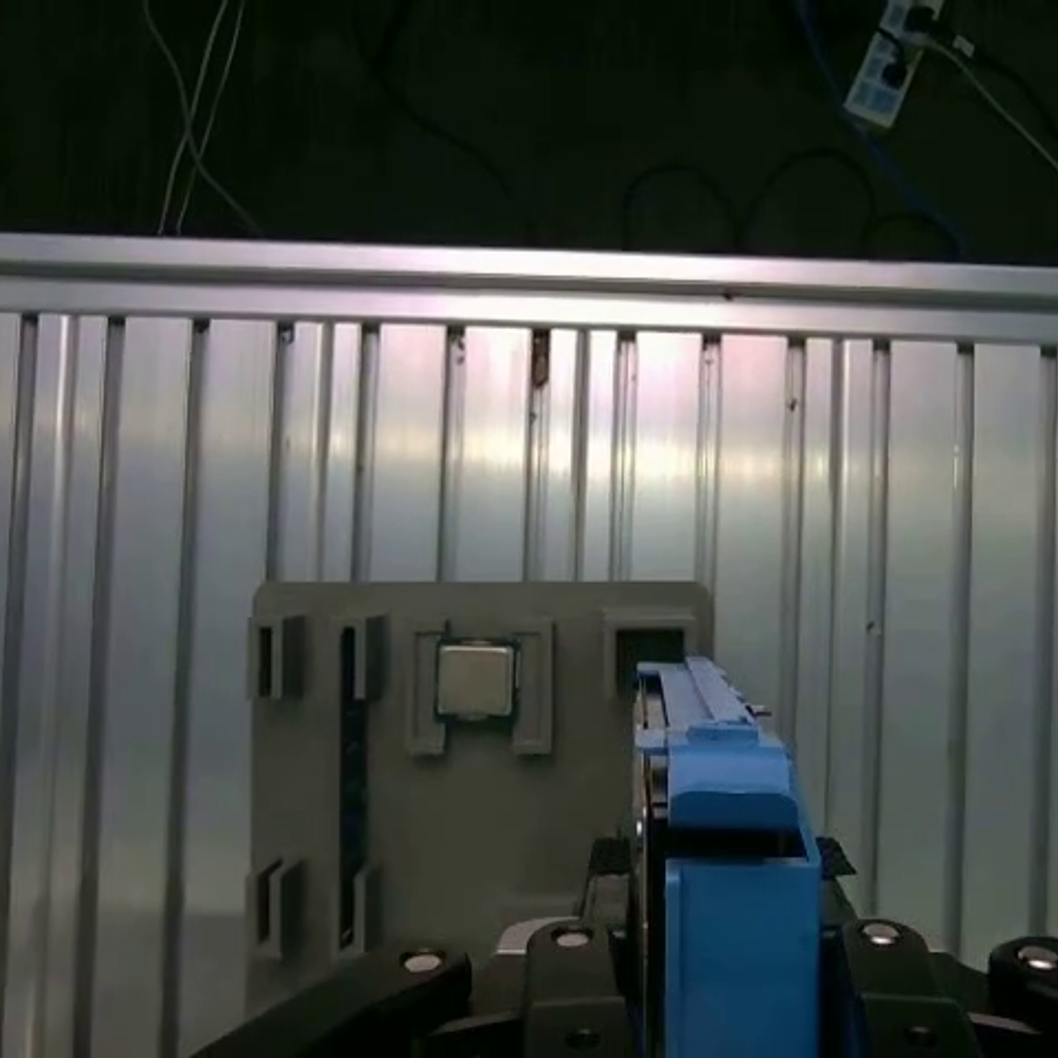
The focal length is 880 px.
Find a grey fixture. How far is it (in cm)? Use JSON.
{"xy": [481, 761], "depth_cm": 39.2}
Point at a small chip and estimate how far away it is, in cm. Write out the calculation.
Location: (474, 679)
Endpoints: (477, 640), (477, 719)
Size in the image = 719 − 640 = 79 px
Physical size ≈ 3.5 cm
Depth = focal length × physical size / size in the image = 880 × 3.5 / 79 = 39.0 cm
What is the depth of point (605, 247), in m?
1.25
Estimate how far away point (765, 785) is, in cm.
12.8
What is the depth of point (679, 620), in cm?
37.1
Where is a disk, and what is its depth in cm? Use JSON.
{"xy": [721, 836], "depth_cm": 12.8}
